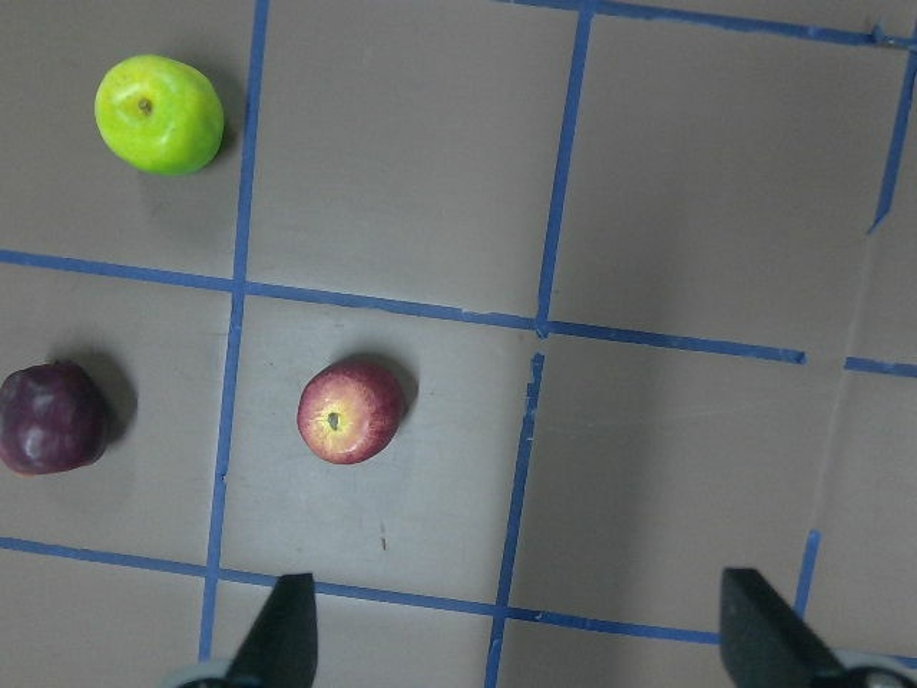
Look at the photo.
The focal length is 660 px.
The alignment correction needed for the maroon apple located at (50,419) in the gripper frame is 31.0 cm to the left and 3.0 cm down.
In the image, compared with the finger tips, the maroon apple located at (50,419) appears higher.
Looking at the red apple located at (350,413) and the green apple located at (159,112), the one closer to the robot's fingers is the red apple.
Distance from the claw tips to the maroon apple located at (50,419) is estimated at 44.0 cm.
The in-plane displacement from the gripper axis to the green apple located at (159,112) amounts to 21.6 cm to the left and 18.0 cm up.
